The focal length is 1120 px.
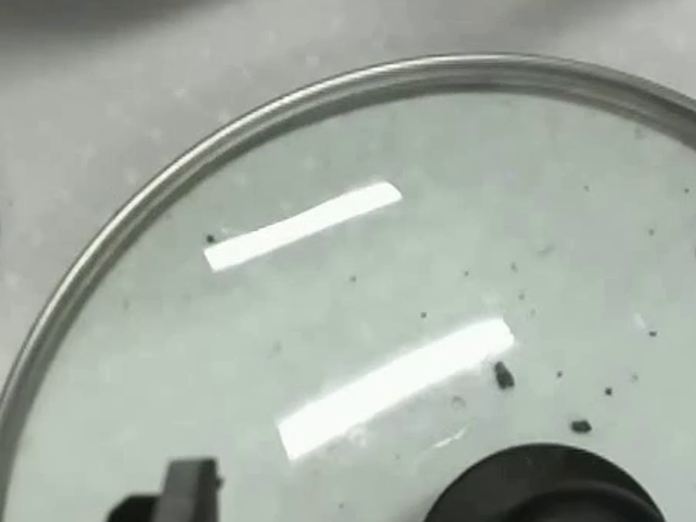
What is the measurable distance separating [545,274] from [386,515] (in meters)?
0.076

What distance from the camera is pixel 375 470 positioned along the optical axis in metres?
0.283

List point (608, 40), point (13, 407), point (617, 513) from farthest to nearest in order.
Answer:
point (608, 40), point (13, 407), point (617, 513)

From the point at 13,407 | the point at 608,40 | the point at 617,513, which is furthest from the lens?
the point at 608,40

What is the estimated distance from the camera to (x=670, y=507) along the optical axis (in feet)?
0.963

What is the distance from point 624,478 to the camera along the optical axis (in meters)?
0.262

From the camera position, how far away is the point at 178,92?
0.292m

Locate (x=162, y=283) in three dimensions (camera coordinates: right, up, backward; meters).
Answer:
(-0.047, -0.006, -0.283)

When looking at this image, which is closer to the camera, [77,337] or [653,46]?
[77,337]

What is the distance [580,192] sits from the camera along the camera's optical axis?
0.303 meters

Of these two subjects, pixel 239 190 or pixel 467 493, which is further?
pixel 239 190

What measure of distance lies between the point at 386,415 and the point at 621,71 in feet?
0.370

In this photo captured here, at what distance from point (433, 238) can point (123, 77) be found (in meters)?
0.090

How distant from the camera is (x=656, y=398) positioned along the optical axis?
29.7cm

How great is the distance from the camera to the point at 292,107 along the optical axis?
0.295m

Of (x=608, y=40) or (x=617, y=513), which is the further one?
(x=608, y=40)

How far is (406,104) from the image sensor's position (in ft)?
0.985

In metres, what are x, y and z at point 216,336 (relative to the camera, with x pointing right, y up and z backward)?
(-0.034, -0.019, -0.283)

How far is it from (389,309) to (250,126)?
5.9 centimetres

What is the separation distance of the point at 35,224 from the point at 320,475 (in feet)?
0.313

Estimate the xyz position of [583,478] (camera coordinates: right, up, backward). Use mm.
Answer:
(53, -49, -249)

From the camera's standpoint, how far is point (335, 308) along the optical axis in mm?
289

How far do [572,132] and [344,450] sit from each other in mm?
104
